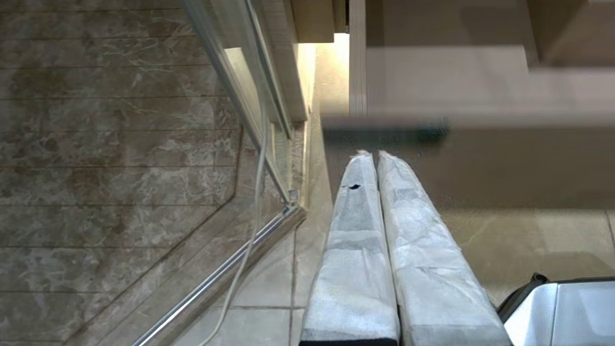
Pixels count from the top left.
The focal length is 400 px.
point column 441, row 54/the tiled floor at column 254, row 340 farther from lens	The tiled floor at column 254, row 340
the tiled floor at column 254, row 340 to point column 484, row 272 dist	42cm
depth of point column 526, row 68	53cm
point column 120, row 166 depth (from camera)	81cm
